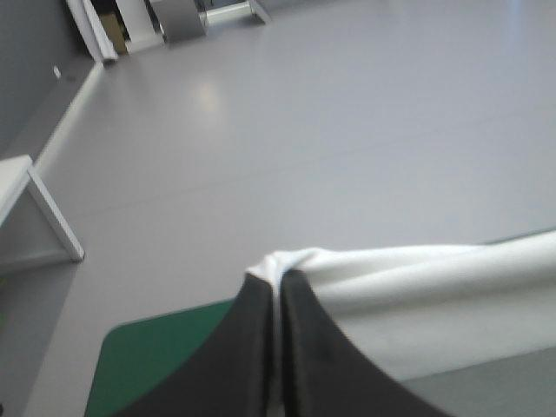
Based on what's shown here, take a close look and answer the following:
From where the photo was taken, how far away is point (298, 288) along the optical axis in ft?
0.341

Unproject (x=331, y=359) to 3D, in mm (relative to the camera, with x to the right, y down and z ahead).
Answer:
(10, 30, 75)

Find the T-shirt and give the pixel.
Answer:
(417,278)

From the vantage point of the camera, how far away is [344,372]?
7.0cm

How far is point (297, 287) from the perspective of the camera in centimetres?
10.5

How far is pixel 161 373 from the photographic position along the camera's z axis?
715 mm

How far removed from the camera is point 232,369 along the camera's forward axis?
0.233 ft

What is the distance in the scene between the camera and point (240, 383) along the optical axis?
0.067 meters

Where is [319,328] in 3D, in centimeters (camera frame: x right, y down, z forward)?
(0.9, 2.8, 8.6)

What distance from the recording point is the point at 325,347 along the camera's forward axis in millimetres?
79

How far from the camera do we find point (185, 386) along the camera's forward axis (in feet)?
0.217
